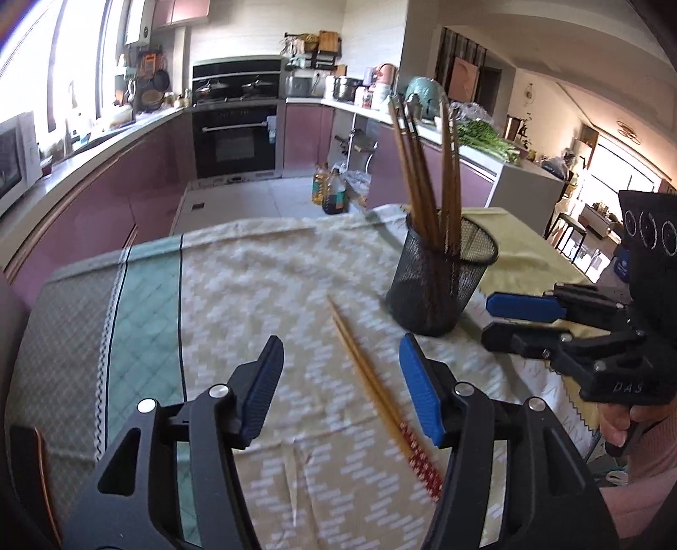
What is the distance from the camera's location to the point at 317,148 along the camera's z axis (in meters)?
2.251

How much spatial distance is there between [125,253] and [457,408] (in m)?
0.389

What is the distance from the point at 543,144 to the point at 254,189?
5343 mm

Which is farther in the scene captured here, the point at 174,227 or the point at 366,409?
the point at 174,227

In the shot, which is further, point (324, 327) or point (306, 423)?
point (324, 327)

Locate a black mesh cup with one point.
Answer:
(440,279)

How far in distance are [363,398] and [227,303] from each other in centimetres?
15.7

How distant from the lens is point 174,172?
1.575 m

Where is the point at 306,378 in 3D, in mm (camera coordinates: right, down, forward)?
(-27, 84, 196)

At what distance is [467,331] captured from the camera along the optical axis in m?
0.248

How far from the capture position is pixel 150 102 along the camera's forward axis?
151.0cm

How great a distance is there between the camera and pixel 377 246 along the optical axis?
1.117 feet

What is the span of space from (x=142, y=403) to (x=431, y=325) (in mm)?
228

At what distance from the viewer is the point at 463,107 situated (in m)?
0.982

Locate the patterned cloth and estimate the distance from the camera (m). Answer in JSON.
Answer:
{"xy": [236, 287], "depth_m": 0.259}

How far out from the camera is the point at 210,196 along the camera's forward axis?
1951 mm

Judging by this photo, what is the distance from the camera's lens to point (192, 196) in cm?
193.8

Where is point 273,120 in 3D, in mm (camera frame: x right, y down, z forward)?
(-583, -1329, 1922)
